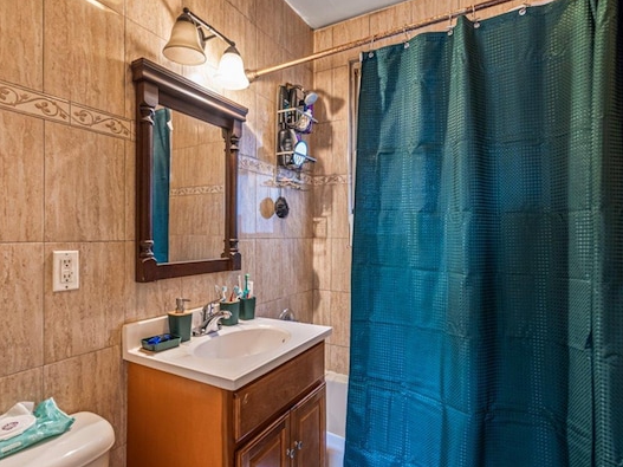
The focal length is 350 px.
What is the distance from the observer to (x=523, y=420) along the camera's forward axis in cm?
123

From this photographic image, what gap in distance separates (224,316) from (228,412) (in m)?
0.51

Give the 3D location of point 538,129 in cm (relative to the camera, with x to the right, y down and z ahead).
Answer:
(77, -35, 125)

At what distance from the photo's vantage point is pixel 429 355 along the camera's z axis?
140 centimetres

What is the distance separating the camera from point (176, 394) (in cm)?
108

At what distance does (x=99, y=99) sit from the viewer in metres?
1.11

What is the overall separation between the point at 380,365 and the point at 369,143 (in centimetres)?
95

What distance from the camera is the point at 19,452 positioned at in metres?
0.78

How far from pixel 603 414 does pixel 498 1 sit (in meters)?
1.34

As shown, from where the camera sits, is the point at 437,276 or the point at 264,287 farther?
the point at 264,287

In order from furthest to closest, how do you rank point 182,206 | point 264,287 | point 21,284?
point 264,287 → point 182,206 → point 21,284

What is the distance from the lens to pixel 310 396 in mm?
1422

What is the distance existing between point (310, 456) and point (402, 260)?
0.90 metres

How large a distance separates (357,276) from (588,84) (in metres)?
0.99

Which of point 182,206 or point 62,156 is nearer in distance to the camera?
point 62,156

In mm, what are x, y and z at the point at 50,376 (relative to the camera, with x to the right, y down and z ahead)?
(-766, 419, 964)

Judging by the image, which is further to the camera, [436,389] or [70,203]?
[436,389]

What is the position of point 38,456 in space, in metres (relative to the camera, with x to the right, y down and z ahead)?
(-0.64, 0.52, 0.77)

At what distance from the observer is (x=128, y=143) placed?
1202 mm

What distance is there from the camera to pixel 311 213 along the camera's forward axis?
245cm

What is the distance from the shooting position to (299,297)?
2266 millimetres

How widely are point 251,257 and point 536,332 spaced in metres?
1.24

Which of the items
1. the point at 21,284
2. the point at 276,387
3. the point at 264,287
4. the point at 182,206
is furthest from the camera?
the point at 264,287
